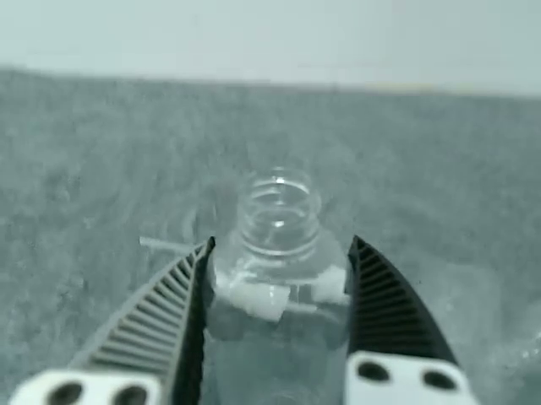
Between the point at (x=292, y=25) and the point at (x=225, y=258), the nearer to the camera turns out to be the point at (x=225, y=258).
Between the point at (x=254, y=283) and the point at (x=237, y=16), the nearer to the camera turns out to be the point at (x=254, y=283).
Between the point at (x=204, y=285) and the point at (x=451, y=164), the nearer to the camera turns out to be the point at (x=204, y=285).
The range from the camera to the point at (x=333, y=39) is 31.1 centimeters.
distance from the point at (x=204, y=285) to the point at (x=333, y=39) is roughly 26.2 centimeters
